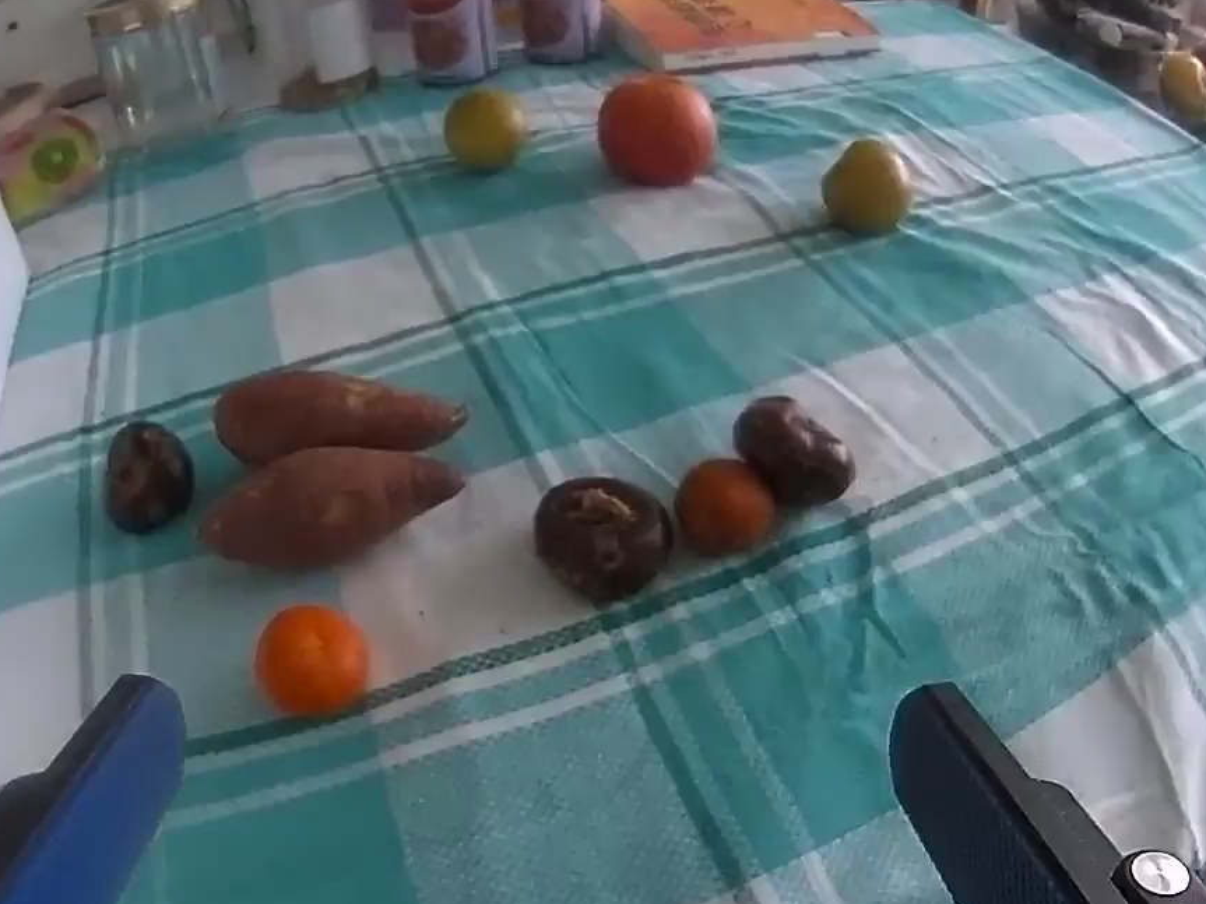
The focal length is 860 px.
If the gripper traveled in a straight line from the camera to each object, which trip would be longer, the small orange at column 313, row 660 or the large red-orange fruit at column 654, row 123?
the large red-orange fruit
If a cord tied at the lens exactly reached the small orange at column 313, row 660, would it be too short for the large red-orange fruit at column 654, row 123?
yes
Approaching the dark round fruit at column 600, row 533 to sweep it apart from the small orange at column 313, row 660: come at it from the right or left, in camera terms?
left
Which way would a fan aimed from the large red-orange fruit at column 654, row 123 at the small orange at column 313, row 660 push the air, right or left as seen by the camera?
left
